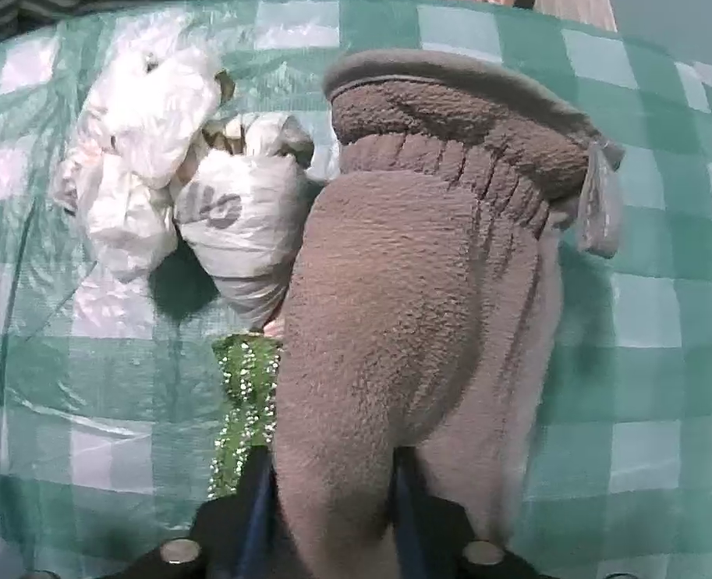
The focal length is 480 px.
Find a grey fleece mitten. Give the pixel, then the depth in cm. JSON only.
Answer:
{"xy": [415, 289], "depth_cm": 9.9}

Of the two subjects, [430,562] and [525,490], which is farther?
[525,490]

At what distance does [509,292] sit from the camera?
0.114 m

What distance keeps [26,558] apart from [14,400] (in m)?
0.070

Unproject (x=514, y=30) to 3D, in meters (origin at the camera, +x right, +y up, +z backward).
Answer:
(0.073, 0.120, -0.191)

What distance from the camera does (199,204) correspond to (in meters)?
0.133

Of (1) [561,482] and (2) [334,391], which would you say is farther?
(1) [561,482]

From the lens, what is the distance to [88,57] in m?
0.182

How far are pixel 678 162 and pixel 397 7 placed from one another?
5.75 inches

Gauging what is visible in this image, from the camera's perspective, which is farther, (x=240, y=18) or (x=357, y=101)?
(x=240, y=18)

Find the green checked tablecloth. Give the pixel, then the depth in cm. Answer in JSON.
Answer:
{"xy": [664, 383], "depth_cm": 16.6}

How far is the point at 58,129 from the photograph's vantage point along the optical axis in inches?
6.91

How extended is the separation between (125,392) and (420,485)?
0.119 m

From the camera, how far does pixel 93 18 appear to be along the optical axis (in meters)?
0.186

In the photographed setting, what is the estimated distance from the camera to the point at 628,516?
6.19 inches

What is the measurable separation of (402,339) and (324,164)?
0.099 m

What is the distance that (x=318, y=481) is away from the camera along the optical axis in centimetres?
9.3

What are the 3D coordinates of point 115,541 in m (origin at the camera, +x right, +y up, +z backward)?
(-0.092, -0.095, -0.150)

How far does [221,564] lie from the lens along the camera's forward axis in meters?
0.069
